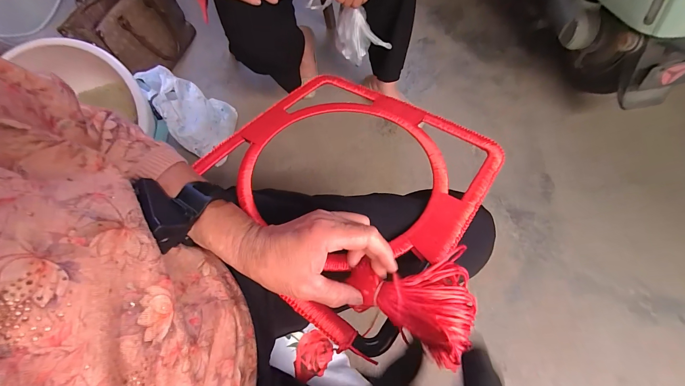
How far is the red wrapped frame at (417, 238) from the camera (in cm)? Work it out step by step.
Opposite edges: (216, 146), (460, 239)
Actual size ≈ 34.7 cm
Size in pixels = √((460 - 216)² + (239 - 146)²) = 261 px
Focal length ≈ 290 px
Distance = focal length × actual size / size in pixels = 290 × 34.7 / 261 = 38.6 cm
